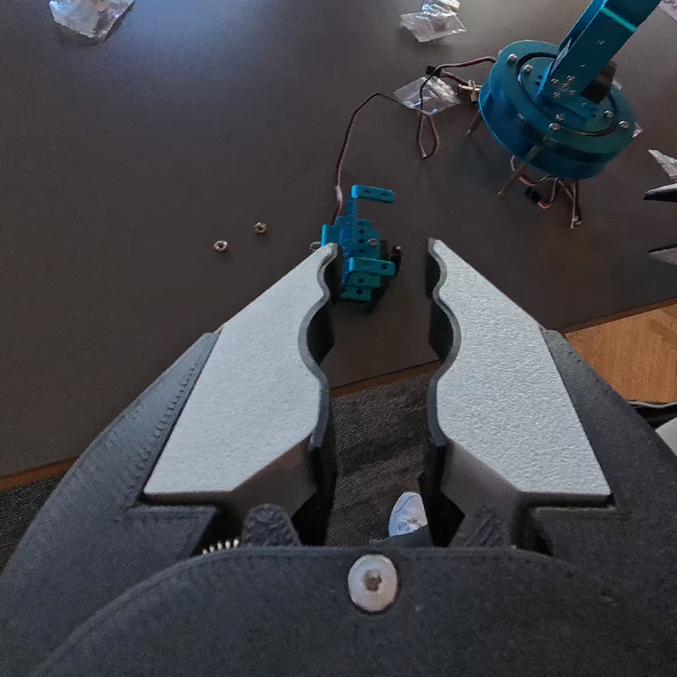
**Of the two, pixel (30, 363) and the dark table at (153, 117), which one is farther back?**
the dark table at (153, 117)

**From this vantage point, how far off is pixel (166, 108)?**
305 millimeters

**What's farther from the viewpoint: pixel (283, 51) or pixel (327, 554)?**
pixel (283, 51)

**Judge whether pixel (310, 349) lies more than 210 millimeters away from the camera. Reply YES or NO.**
NO

